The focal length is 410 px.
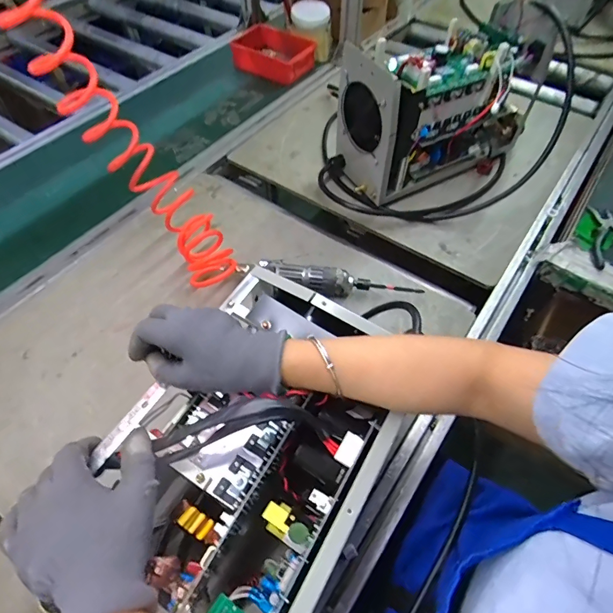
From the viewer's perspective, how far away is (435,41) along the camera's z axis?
1.26 m

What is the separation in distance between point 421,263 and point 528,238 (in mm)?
192

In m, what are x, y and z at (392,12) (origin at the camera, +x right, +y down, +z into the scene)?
(0.261, -0.897, 1.237)

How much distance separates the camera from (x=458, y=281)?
0.69 metres

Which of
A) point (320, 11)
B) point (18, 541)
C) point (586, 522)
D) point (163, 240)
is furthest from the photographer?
point (320, 11)

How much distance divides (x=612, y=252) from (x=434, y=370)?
0.52m

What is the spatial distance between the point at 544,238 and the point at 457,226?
5.68 inches

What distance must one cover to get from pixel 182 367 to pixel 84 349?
1.040ft

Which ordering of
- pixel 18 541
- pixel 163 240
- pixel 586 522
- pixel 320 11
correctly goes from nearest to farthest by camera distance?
pixel 586 522, pixel 18 541, pixel 163 240, pixel 320 11

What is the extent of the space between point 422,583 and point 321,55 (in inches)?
47.22

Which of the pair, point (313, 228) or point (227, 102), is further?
point (227, 102)

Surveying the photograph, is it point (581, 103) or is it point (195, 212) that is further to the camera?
point (581, 103)

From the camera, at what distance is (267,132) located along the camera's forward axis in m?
0.91

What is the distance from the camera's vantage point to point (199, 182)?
808 mm

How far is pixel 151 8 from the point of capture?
1487mm

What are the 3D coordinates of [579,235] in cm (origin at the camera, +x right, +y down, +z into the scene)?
(45.7, -11.9, 67.8)

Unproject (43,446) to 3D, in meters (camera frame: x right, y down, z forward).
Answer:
(-0.343, 0.182, 0.527)

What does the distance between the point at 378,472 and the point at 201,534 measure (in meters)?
0.16

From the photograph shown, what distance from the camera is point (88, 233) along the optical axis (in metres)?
0.74

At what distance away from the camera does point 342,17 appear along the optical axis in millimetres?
1048

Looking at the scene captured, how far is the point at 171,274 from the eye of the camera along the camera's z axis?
66.5 cm

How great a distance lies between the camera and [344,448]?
15.09 inches

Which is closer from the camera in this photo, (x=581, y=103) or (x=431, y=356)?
(x=431, y=356)
